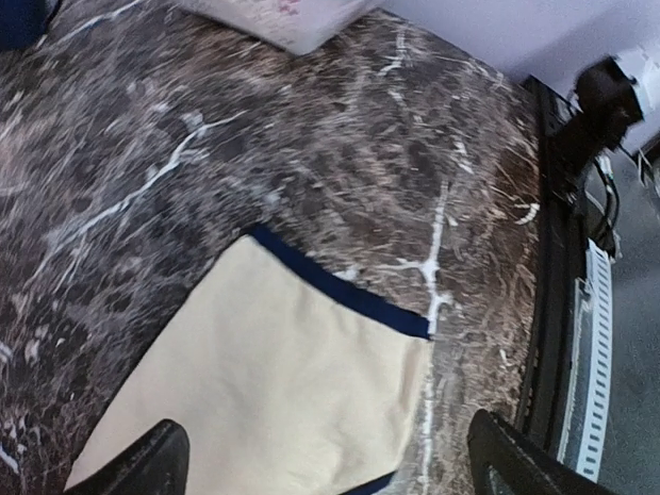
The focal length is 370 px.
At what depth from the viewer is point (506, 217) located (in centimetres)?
33.4

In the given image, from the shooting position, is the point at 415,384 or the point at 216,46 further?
the point at 216,46

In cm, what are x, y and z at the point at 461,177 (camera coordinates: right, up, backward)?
(13.0, 6.9, -34.2)

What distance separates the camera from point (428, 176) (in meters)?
0.328

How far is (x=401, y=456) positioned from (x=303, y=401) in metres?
0.069

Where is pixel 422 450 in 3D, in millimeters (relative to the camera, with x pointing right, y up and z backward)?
(62, -135, -212)

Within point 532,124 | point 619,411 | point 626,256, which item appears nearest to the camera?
point 619,411

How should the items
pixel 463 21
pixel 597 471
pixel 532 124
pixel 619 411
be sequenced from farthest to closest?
pixel 463 21, pixel 532 124, pixel 619 411, pixel 597 471

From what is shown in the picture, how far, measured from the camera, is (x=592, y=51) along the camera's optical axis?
0.457 m

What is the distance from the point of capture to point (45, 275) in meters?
0.194

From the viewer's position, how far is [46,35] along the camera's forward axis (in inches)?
11.50

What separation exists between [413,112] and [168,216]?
0.893 ft

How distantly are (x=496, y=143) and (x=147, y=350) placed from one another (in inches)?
16.11

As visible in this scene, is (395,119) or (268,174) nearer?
(268,174)

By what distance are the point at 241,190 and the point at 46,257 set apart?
0.154 m

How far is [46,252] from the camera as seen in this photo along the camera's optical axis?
0.200 metres

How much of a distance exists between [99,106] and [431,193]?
12.30 inches

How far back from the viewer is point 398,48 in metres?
0.434

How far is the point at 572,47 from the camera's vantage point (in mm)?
467

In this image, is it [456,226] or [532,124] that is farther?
[532,124]

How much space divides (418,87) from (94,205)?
1.191 feet

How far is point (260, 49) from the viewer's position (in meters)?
0.355

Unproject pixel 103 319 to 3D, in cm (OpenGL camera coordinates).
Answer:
(-14.1, -4.5, -19.6)
